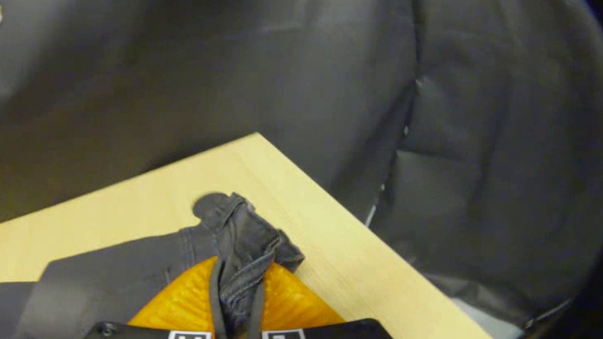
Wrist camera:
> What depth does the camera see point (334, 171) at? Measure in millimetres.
Approximately 590 mm.
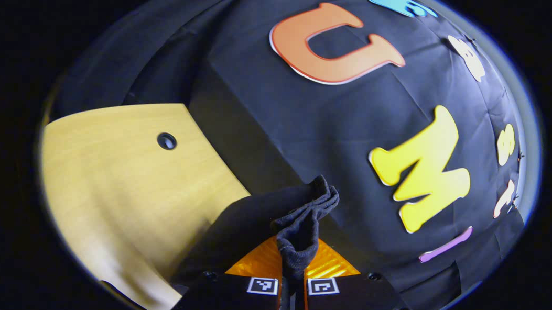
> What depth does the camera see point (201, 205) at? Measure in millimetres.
Approximately 327 mm.
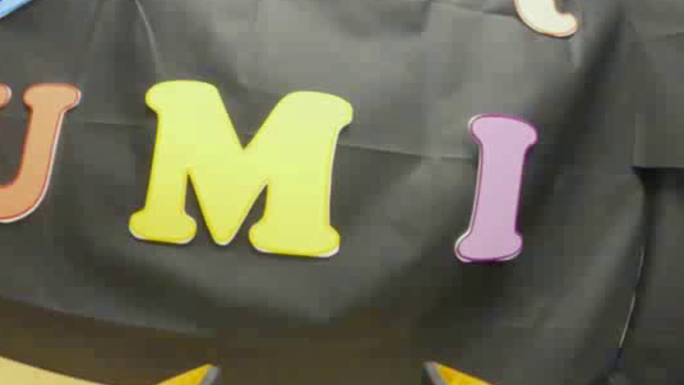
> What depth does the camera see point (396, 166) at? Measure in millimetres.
Approximately 788 mm.
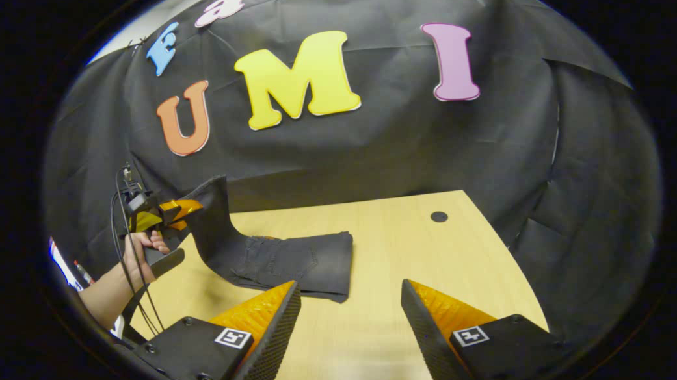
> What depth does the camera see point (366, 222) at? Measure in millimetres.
Approximately 634 mm.
